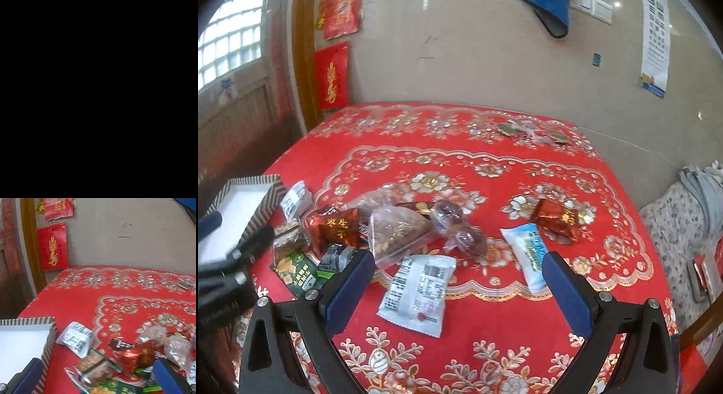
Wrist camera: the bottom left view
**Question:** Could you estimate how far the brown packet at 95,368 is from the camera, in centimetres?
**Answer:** approximately 17.2 centimetres

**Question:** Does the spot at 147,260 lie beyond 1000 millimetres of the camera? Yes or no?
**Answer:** no

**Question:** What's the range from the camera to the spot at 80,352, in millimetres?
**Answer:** approximately 215 millimetres

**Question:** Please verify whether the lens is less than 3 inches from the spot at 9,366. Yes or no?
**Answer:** no

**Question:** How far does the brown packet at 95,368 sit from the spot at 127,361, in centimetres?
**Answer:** approximately 4.8 centimetres

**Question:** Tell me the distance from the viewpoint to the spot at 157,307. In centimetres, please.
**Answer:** approximately 34.8 centimetres

